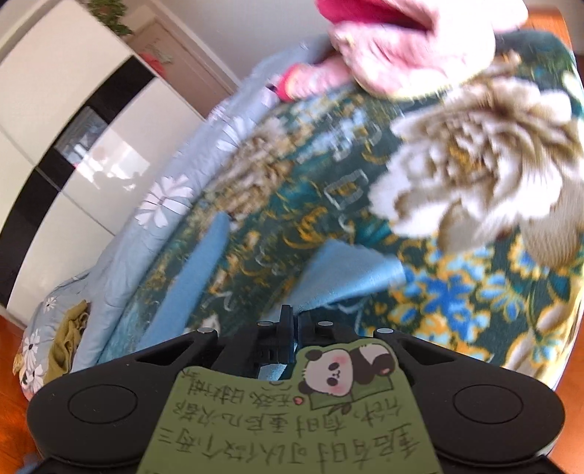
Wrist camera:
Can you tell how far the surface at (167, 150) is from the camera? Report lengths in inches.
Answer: 67.1
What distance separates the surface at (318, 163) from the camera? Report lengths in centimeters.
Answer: 37.3
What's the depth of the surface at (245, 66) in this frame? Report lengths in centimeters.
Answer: 269.9
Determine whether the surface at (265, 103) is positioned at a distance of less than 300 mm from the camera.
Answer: Nope
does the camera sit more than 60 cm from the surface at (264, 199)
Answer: Nope
